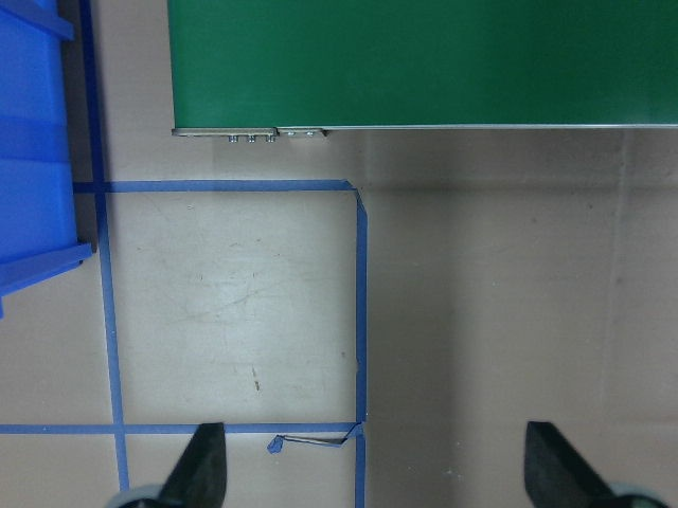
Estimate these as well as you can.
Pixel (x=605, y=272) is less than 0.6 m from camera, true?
yes

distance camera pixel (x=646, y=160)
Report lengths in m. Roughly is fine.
0.45

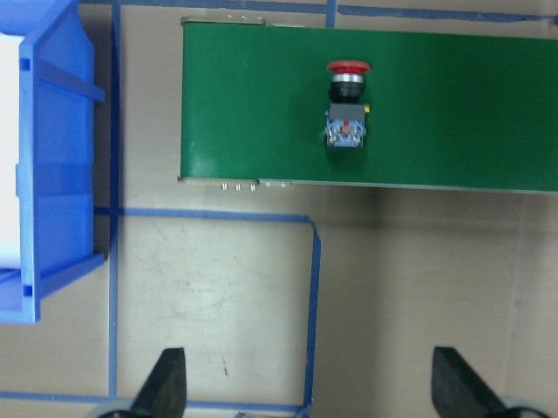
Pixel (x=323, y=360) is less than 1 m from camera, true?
yes

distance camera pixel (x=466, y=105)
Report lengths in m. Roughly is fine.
0.40

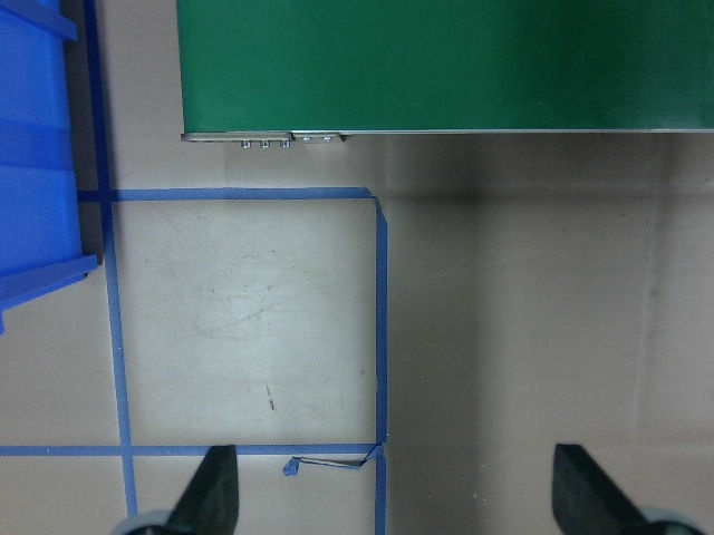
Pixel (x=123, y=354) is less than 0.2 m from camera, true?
no

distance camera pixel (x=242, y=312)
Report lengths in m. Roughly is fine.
0.47

